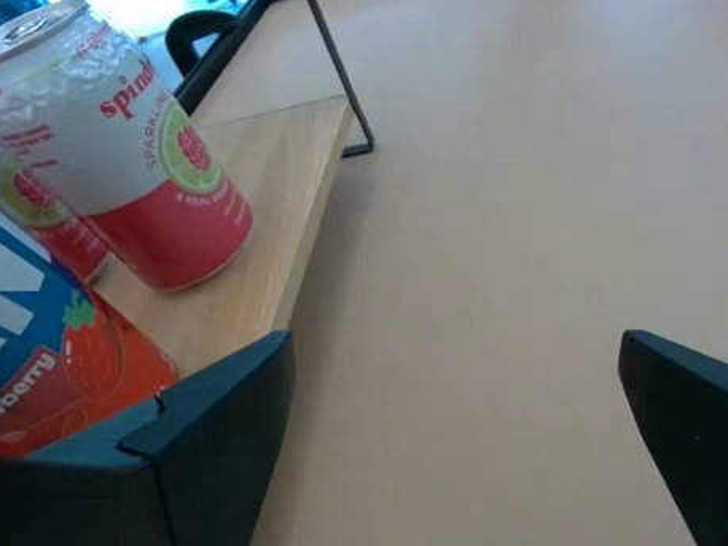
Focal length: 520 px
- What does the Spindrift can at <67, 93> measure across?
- 2.4 in.
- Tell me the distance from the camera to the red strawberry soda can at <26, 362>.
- 5.9 in.
